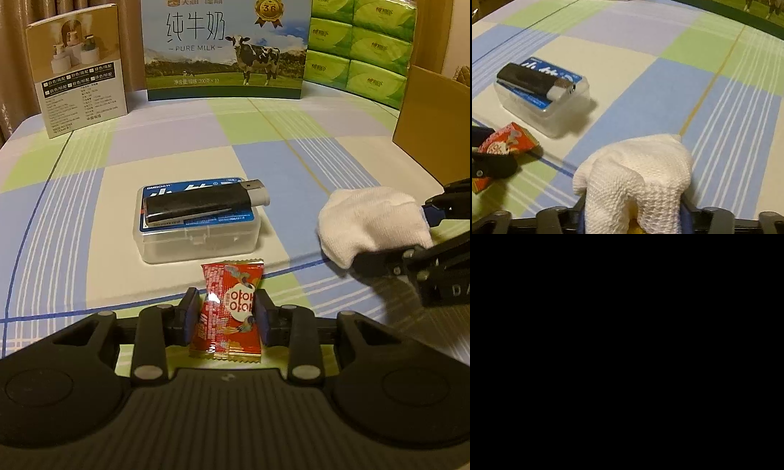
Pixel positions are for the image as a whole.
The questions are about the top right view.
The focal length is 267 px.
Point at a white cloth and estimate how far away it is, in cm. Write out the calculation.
Pixel: (635, 208)
Endpoints: (584, 212), (681, 196)
Span in the image = sqrt((681 - 584)^2 + (212 - 196)^2) = 98 px
Physical span ≈ 4.3 cm
Distance = focal length * physical span / span in the image = 267 * 4.3 / 98 = 11.7 cm
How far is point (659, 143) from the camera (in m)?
0.145
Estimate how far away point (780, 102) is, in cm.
24.3
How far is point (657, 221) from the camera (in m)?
0.114
